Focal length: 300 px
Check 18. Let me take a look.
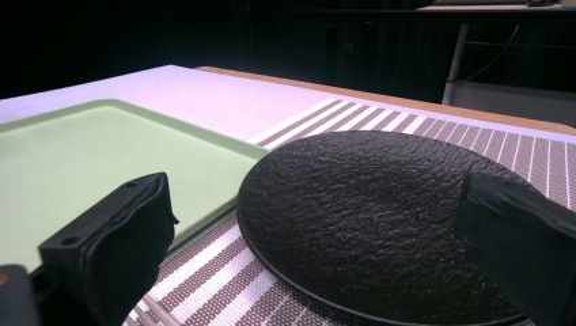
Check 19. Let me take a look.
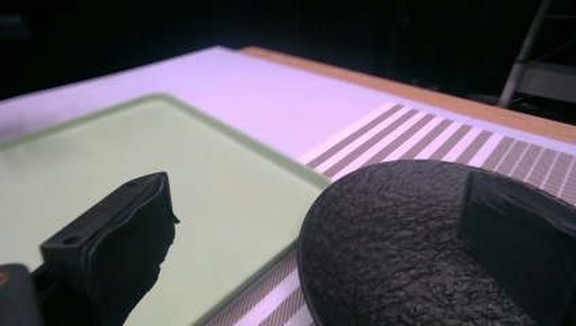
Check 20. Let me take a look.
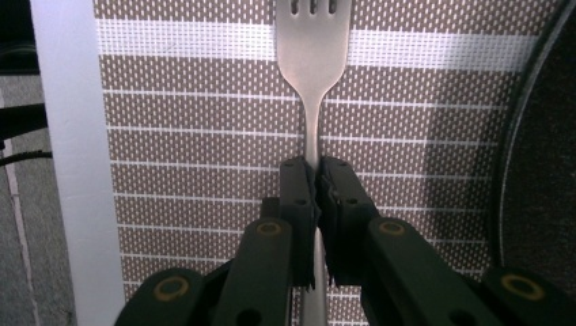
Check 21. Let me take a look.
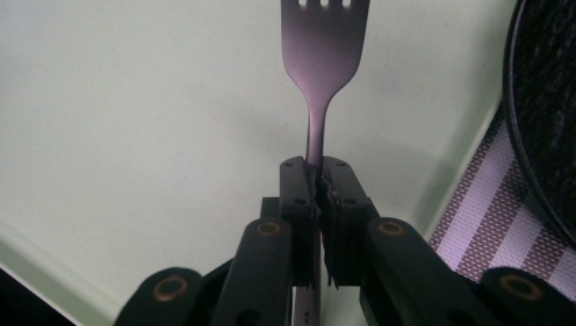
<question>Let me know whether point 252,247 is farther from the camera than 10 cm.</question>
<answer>No.</answer>
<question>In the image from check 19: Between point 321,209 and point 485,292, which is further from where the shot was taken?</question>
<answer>Point 321,209.</answer>
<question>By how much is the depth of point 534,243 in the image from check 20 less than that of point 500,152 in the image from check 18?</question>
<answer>20.6 cm.</answer>
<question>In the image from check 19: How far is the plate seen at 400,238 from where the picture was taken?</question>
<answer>21.9 cm.</answer>
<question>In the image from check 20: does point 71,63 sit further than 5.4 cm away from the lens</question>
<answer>Yes.</answer>
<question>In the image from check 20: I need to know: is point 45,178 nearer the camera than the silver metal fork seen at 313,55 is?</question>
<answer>No.</answer>
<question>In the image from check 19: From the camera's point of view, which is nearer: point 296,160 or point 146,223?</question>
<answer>Point 146,223.</answer>
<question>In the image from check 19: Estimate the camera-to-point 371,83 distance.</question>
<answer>51.5 cm.</answer>
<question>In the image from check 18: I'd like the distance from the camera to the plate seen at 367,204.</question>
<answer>22.3 cm.</answer>
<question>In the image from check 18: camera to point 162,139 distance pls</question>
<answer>35.1 cm.</answer>
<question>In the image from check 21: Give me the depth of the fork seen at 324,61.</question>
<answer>9.3 cm.</answer>
